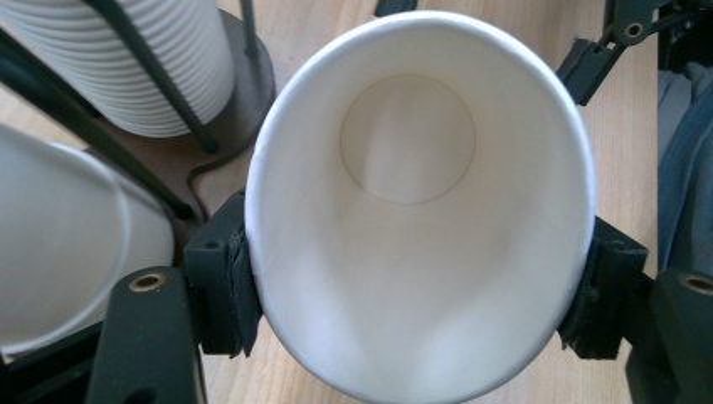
In the comparison between the paper cup at pixel (421, 209) and point (325, 182), the closer to the camera is point (325, 182).
Relative to the camera, point (78, 244) sits at a depth of 4.5 in.
A straight line from point (338, 266) to the paper cup at pixel (421, 209) would be 1.8 in long.
Along the camera's viewing axis, point (338, 266) is 3.9 in out.
From point (446, 253) to point (325, 182) it is 1.6 in.
Going straight from point (394, 137) to point (407, 352) covers 2.7 in.
As far as I can tell, point (394, 137) is 4.9 in from the camera.
The range from the camera to point (407, 352) is 3.4 in.
